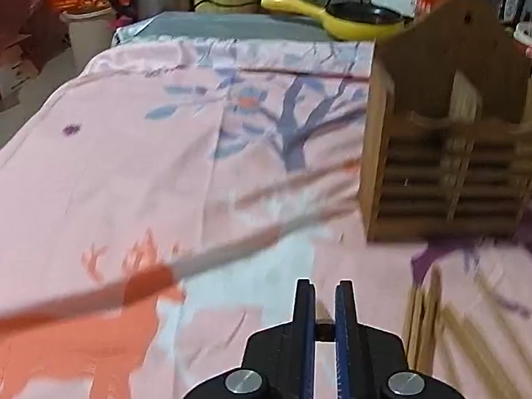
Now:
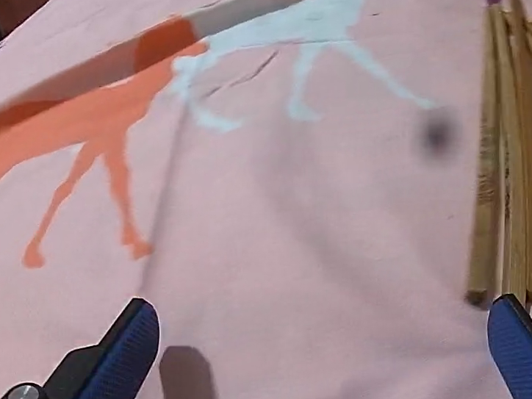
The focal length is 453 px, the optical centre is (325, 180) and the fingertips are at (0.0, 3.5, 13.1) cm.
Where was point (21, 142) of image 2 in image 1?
[31, 356]
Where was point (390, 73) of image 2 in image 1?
[328, 359]
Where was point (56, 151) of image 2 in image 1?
[68, 380]
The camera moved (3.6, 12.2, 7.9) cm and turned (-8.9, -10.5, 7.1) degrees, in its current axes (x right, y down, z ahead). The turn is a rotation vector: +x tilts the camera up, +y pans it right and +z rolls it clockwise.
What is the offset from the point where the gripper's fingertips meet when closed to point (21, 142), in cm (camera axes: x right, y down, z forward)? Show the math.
In image 1: (31, 356)
Lens distortion: too large to triangulate
Estimated depth ~ 21.8 cm
Right of the camera ~ -17.5 cm
Down from the camera ~ -2.2 cm
From the fingertips = (right, down, depth) - fingertips = (-17.5, -2.2, 21.8) - (0.0, 3.5, 13.1) = (-17.5, -5.7, 8.7) cm
Would closing now pinch that exact spot? no
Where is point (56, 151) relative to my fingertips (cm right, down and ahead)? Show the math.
In image 1: (68, 380)
Lens distortion: too large to triangulate
Estimated depth ~ 20.5 cm
Right of the camera ~ -14.0 cm
Down from the camera ~ -1.5 cm
From the fingertips = (right, down, depth) - fingertips = (-14.0, -1.5, 20.5) - (0.0, 3.5, 13.1) = (-14.0, -5.0, 7.4) cm
Would closing now pinch that exact spot? no
